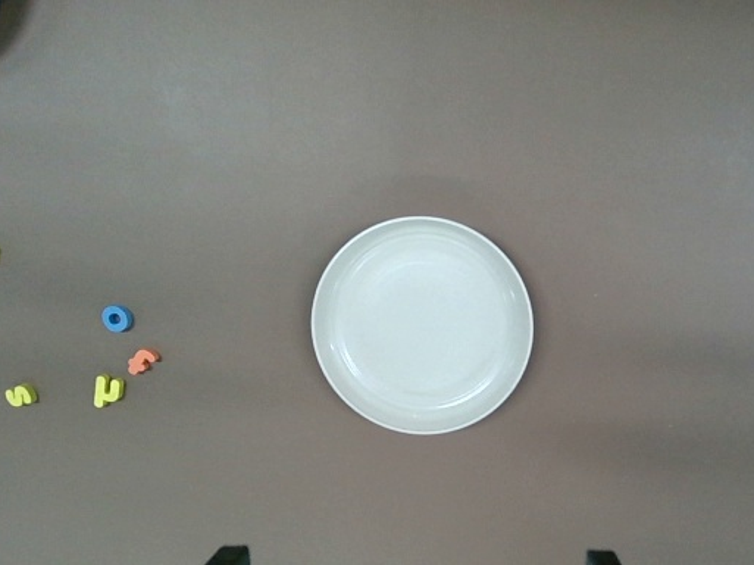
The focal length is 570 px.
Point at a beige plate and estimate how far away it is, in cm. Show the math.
Position in the image: (422, 324)
Opposite edges: (310, 325), (534, 325)
Size in pixels = 534 - 310 = 224 px
True size: about 20.0 cm
Distance = focal length * true size / size in pixels = 570 * 20.0 / 224 = 50.9 cm
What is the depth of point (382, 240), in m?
0.501
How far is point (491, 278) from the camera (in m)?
0.508
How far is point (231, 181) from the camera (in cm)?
50.7
